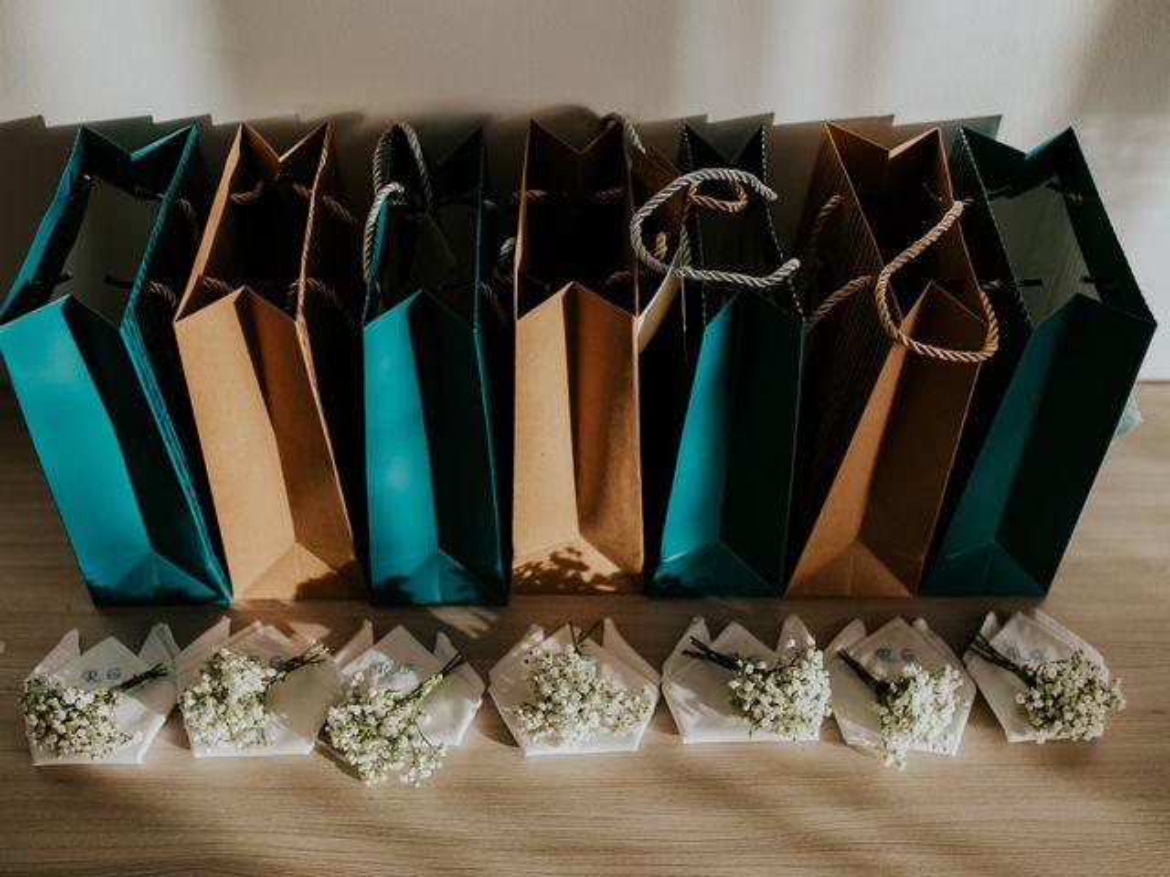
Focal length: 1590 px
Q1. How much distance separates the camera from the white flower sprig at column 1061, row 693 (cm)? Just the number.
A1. 89.8

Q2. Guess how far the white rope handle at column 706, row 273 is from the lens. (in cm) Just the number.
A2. 85.7

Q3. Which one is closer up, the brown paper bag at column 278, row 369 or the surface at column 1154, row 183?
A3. brown paper bag at column 278, row 369

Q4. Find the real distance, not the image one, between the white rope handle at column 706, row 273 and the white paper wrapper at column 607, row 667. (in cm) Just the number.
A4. 24.2

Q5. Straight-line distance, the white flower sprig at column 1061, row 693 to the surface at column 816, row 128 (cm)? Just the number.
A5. 37.5

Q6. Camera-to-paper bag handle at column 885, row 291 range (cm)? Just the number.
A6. 87.8

